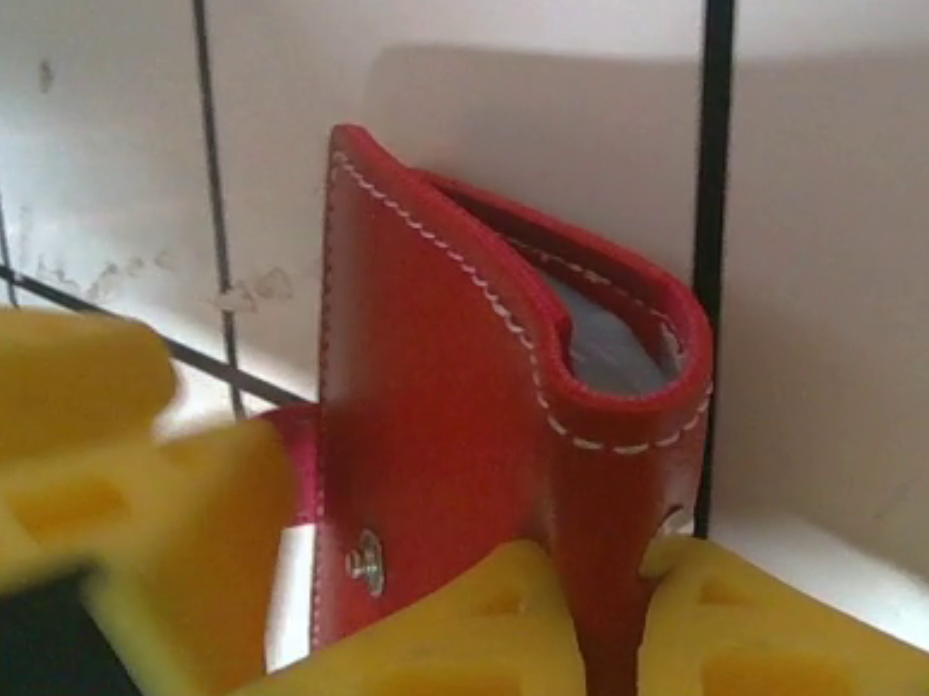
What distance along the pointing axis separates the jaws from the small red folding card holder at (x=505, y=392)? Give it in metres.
around 0.008 m

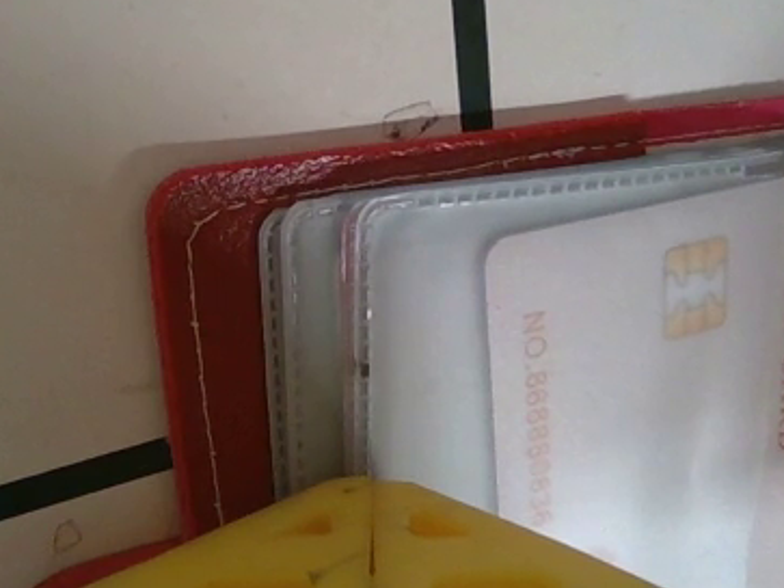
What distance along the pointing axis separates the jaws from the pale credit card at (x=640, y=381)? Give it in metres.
around 0.012 m

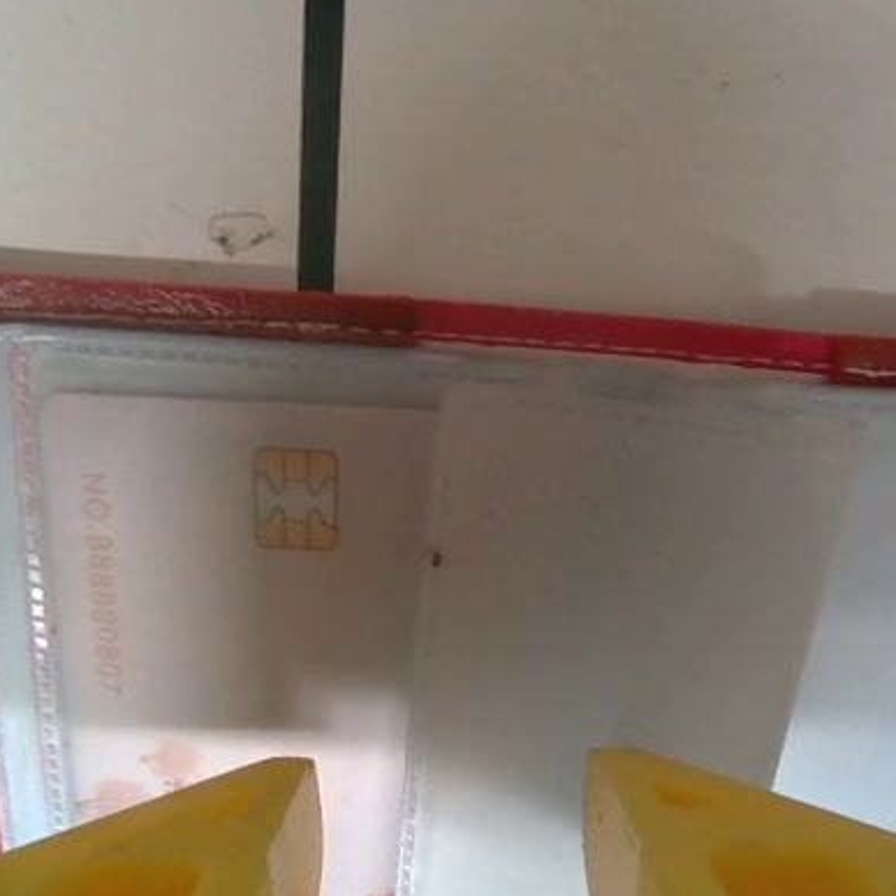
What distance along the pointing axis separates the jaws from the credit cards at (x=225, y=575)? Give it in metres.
around 0.016 m

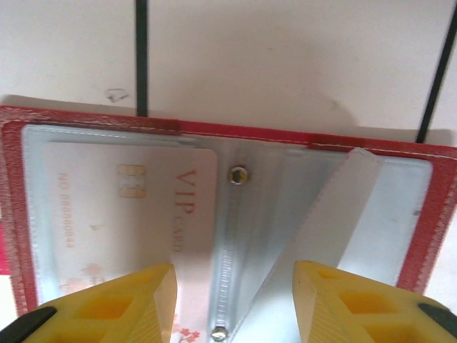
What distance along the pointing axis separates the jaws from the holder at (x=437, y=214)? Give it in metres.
around 0.018 m

